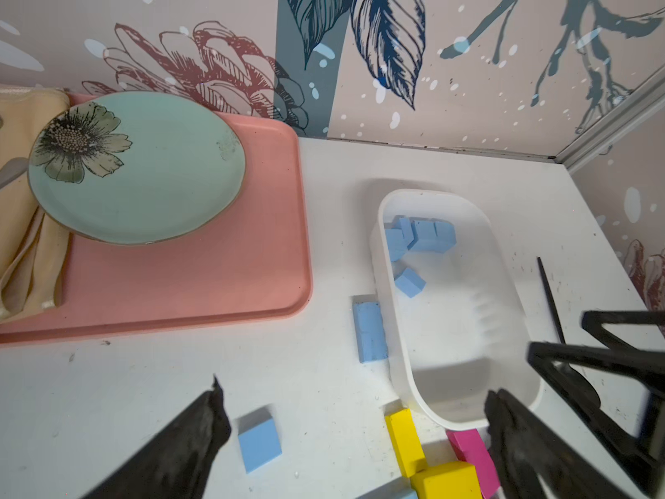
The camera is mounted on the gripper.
**Question:** Tell me if the white tub seen at (453, 337) is beyond 80 cm from the camera. Reply YES or NO.
**Answer:** NO

**Question:** Compute the depth of the lone blue cube seen at (260, 439) in camera coordinates. (in centimetres)
**Answer:** I'd say 24.8 cm.

**Question:** From where this photo was taken, how far away is the spot at (84, 234) (centimetres)?
**Answer:** The camera is 27.4 cm from the spot at (84, 234).

**Question:** From the camera's point of view, is the spot at (208, 311) more than 70 cm away? Reply YES or NO.
**Answer:** NO

**Question:** I want to know how far the spot at (488, 362) is from the lone blue cube seen at (260, 439). (in centimetres)
**Answer:** Best guess: 27.7 cm.

**Question:** So how far away from us is the spot at (280, 357) in this picture (centimetres)?
**Answer:** Roughly 29.3 cm.

**Question:** Check whether the distance from the camera to the spot at (362, 417) is below 13 cm. Reply YES or NO.
**Answer:** NO

